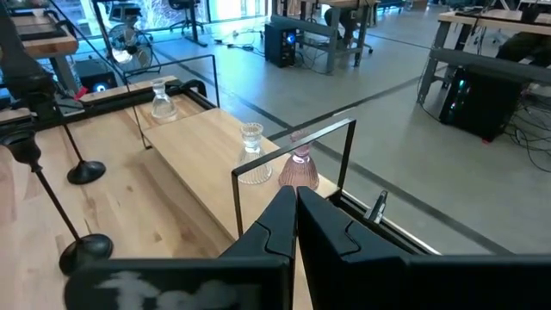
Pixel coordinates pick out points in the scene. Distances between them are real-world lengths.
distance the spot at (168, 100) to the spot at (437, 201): 5.8 ft
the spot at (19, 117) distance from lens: 2.4 ft
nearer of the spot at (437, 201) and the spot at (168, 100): the spot at (168, 100)
